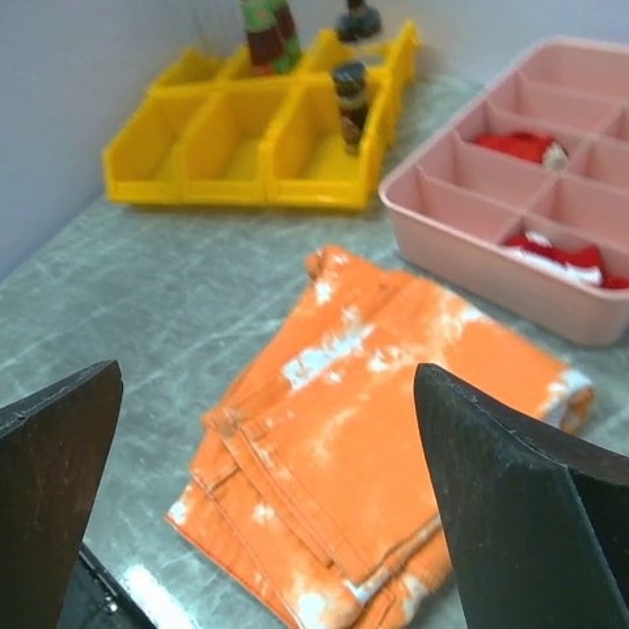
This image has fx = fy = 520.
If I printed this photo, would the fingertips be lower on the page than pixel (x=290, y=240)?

yes

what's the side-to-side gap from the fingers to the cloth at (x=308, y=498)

right by 0.024 m

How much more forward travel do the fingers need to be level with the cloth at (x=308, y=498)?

0.056 m

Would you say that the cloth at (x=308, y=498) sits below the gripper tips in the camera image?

yes

